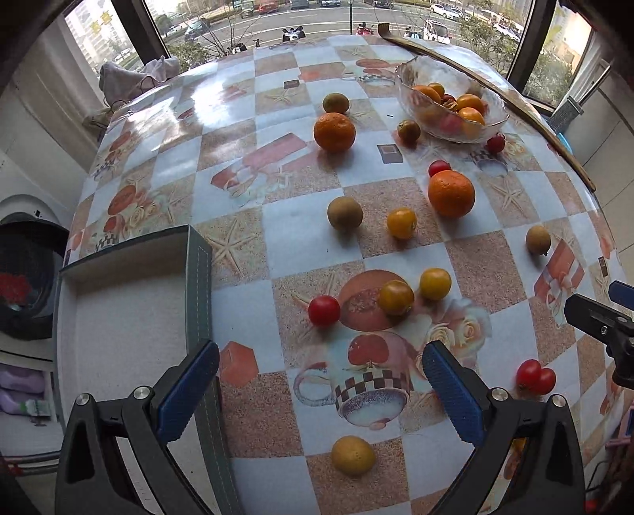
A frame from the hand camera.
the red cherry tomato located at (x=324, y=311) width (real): 1.9 centimeters
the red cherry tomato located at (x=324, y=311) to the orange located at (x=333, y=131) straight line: 14.2 centimeters
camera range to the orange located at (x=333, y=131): 17.7 centimeters
